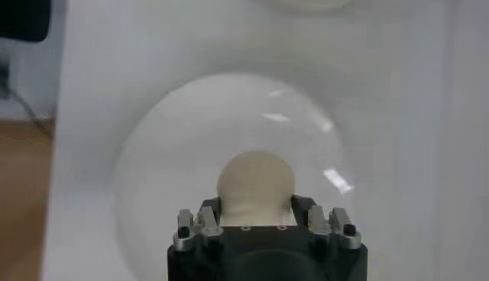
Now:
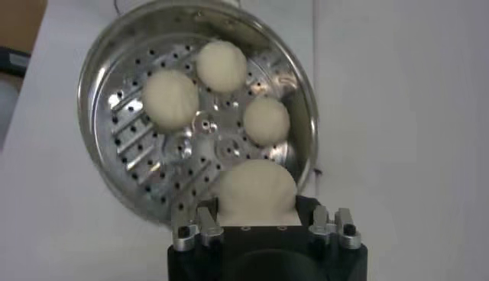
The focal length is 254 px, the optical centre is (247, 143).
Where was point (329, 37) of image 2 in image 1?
out of view
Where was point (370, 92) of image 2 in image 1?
out of view
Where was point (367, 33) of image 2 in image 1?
out of view
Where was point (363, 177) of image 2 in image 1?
out of view
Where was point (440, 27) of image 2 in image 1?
out of view
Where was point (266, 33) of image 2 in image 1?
out of view
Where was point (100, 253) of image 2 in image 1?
[205, 36]
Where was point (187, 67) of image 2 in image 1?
out of view
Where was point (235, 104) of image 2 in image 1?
out of view
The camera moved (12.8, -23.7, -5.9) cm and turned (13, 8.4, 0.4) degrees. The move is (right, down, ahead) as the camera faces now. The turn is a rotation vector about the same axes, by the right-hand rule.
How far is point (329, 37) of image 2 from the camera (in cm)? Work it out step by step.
Match in image 1: out of view, so can't triangulate
Estimated depth ≈ 69.0 cm
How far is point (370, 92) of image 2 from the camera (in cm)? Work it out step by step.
Match in image 1: out of view, so can't triangulate
Estimated depth ≈ 55.8 cm
